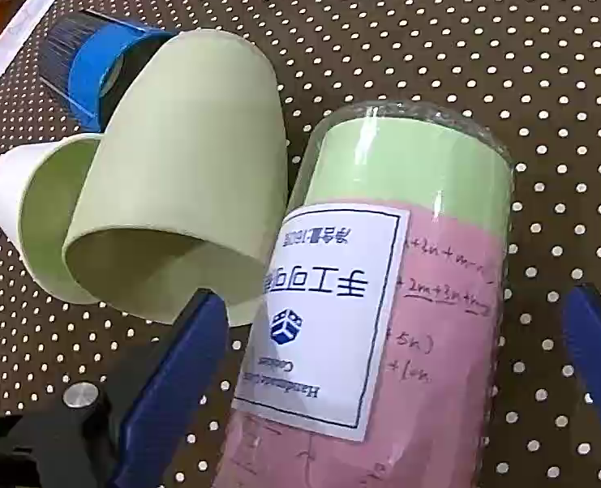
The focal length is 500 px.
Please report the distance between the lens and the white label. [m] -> 0.106
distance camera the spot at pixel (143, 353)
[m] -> 0.094
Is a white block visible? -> no
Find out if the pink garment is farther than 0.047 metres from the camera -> no pink garment in this image
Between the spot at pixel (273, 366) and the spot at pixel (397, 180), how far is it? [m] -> 0.053
